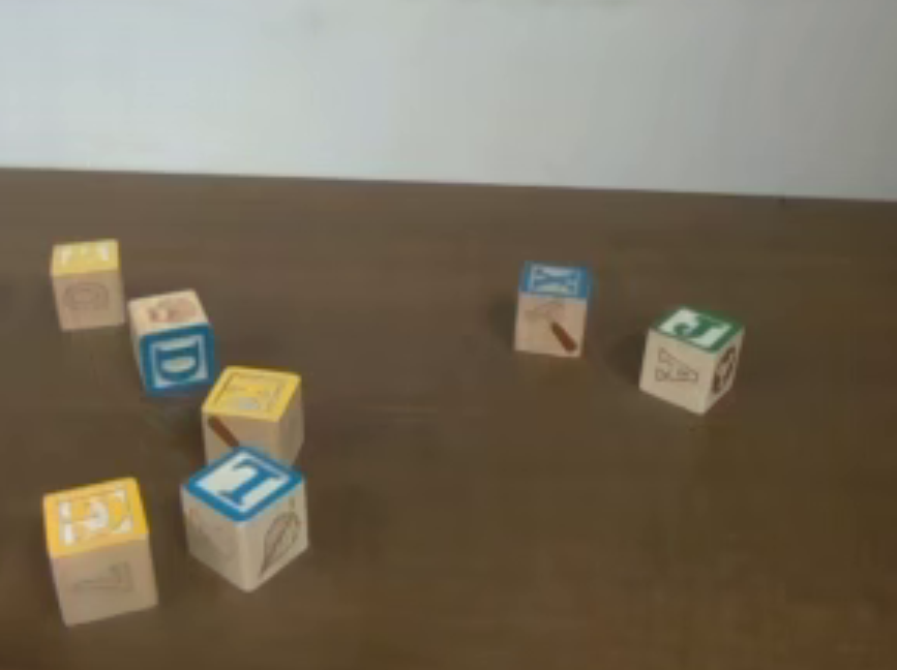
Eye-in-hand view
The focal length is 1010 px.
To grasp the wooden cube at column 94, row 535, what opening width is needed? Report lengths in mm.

30 mm

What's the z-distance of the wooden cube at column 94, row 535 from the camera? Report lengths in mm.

318 mm

